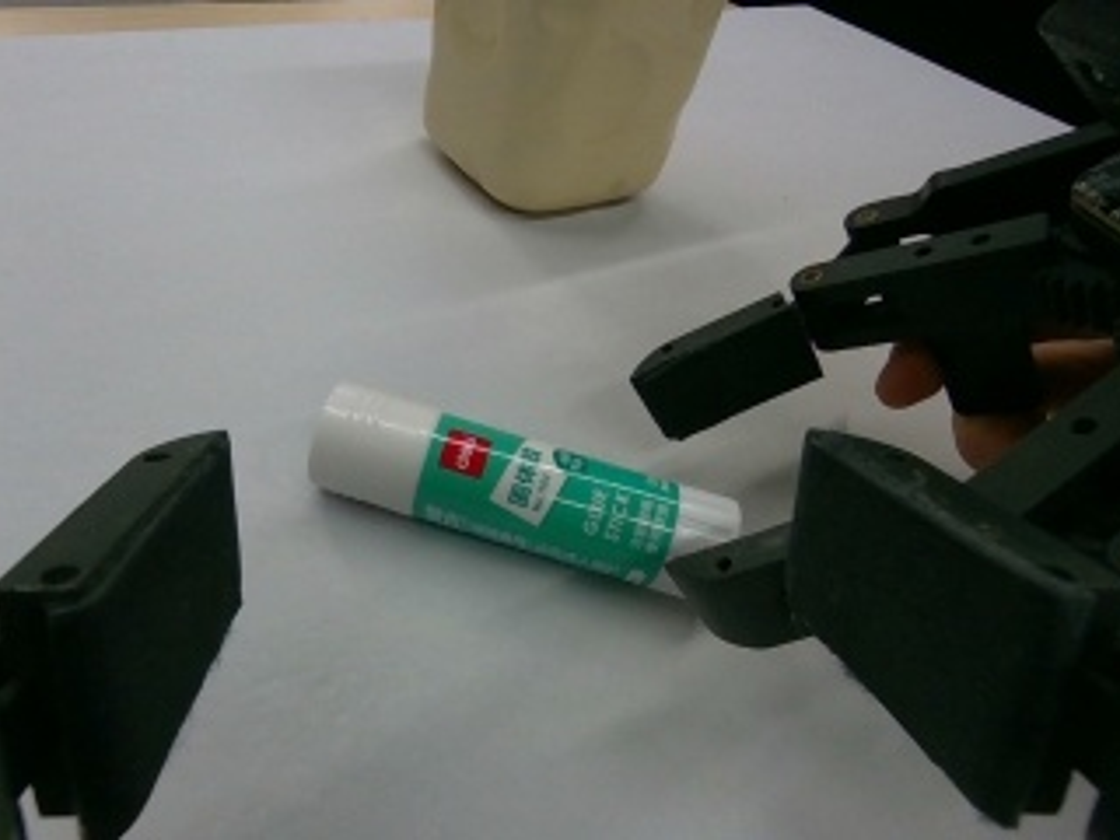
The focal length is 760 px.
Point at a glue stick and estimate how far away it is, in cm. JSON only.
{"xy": [411, 460], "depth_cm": 17.0}
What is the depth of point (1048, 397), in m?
0.168
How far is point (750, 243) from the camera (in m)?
0.313
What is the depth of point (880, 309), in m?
0.167
